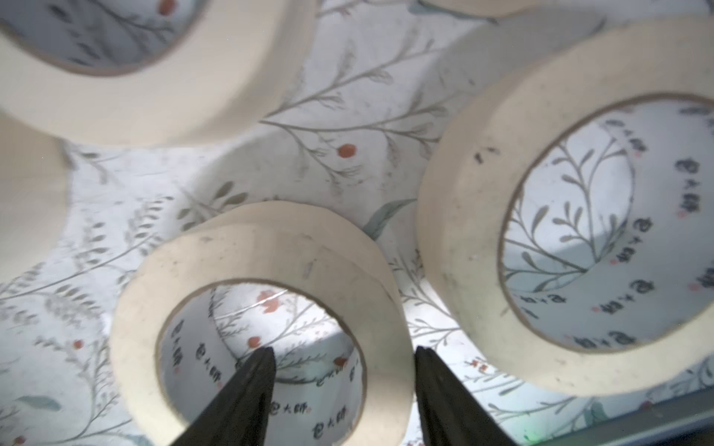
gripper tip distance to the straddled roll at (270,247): 51 mm
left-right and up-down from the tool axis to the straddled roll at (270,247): 25 mm to the left, 43 mm up
